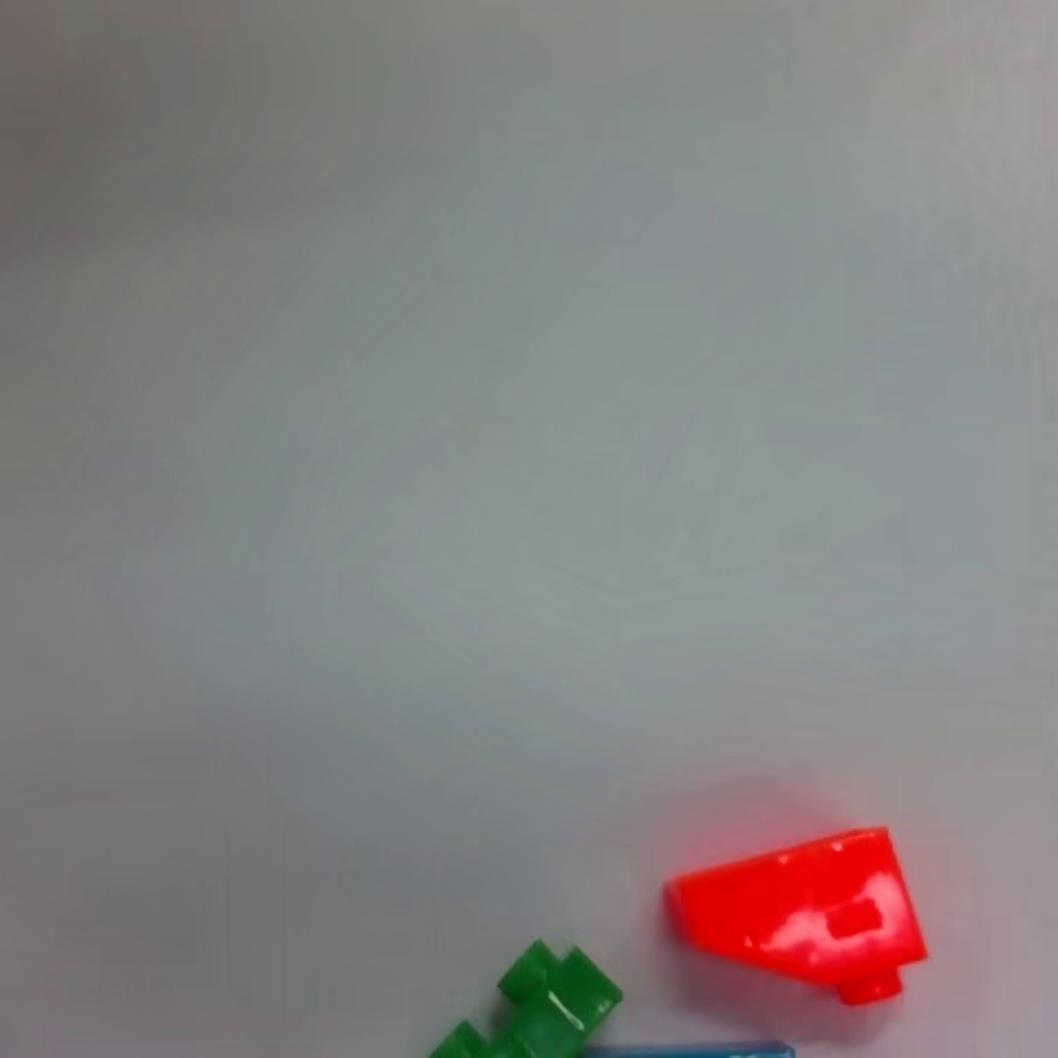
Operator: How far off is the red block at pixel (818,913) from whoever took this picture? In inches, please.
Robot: About 7.5 inches.
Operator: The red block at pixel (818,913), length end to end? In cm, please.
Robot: About 2.7 centimetres.
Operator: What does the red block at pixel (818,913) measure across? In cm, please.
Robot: About 1.9 centimetres.
